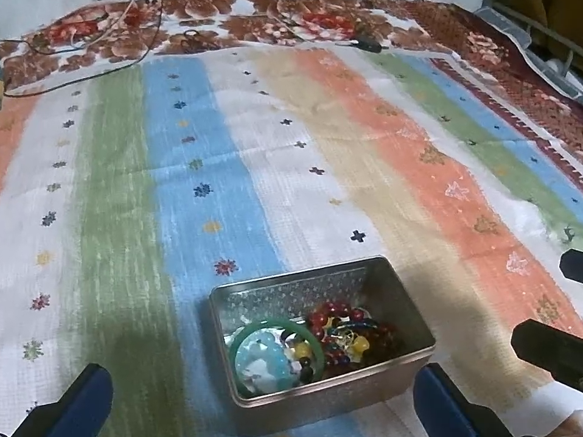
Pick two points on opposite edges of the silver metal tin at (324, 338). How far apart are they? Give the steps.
True span ≈ 10.9 cm
Edges: (311, 269), (338, 413)
Span in pixels = sqrt((338 - 311)^2 + (413 - 269)^2) = 147 px
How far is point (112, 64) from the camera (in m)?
0.680
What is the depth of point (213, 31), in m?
0.779
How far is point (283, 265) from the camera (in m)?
0.362
